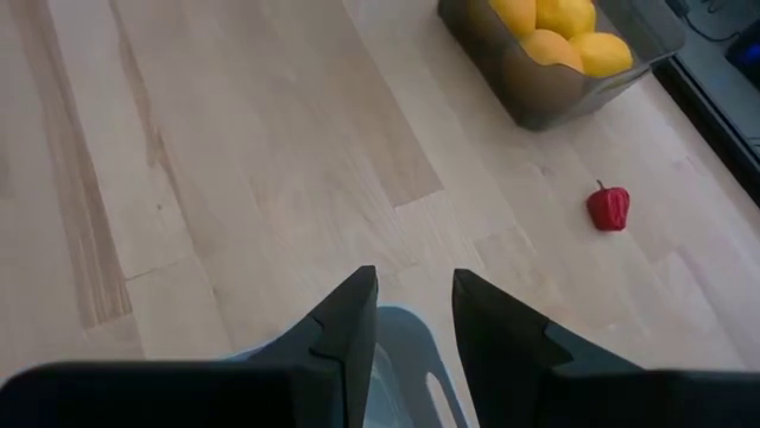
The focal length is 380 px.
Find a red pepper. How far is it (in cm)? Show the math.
Pixel: (608, 203)
Endpoints: (602, 230), (611, 188)
Apparent size = sqrt((611 - 602)**2 + (230 - 188)**2) = 43 px
Physical size ~ 3.6 cm
Distance from the camera = focal length * physical size / apparent size = 380 * 3.6 / 43 = 31.8 cm
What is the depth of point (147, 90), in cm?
29.7
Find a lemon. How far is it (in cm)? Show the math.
Pixel: (548, 48)
Endpoints: (520, 42), (578, 53)
Apparent size = sqrt((578 - 520)**2 + (53 - 42)**2) = 59 px
Physical size ~ 5.3 cm
Distance from the camera = focal length * physical size / apparent size = 380 * 5.3 / 59 = 34.1 cm
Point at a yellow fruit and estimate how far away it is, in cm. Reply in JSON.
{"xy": [602, 49], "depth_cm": 33.9}
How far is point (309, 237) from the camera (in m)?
0.281
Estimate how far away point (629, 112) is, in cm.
39.4
